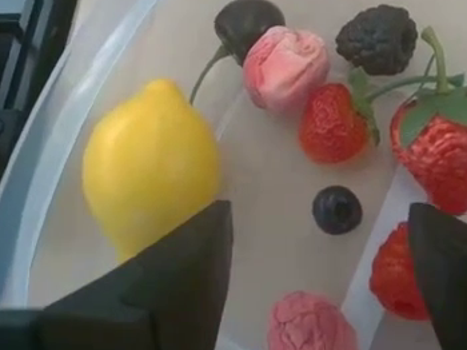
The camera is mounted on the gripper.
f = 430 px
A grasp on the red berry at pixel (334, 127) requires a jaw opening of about 0.02 metres.
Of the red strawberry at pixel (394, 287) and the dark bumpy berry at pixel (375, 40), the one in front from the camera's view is the red strawberry.
